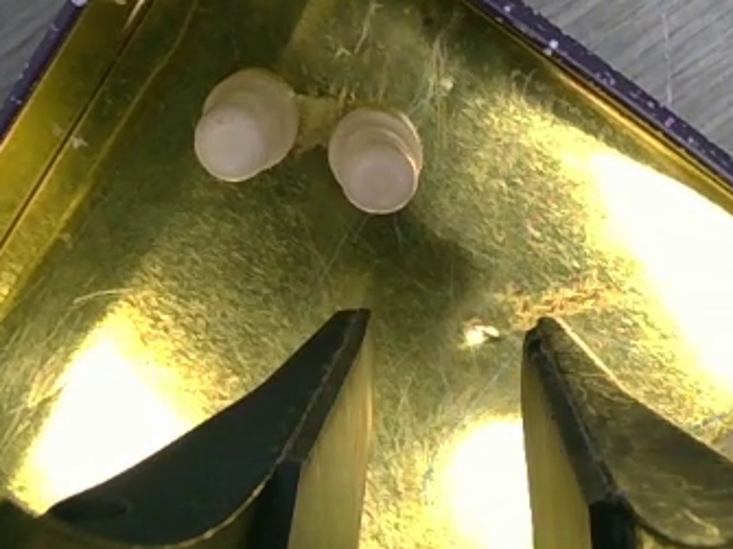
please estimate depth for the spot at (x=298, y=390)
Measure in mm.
about 110 mm
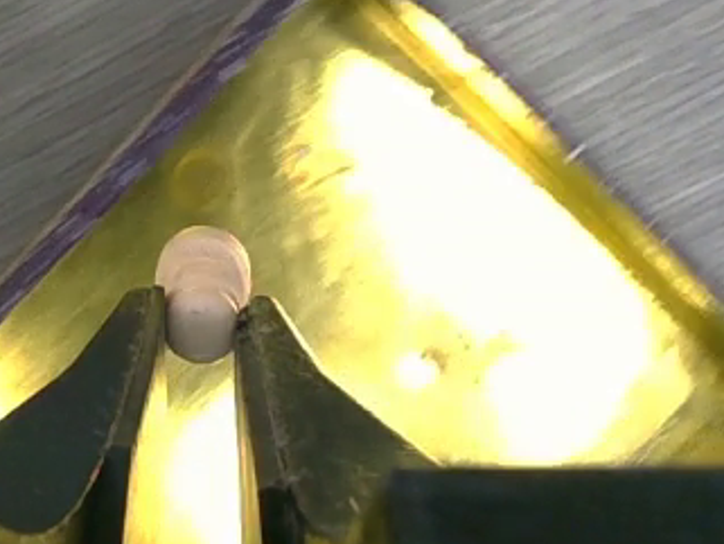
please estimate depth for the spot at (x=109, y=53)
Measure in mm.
about 195 mm
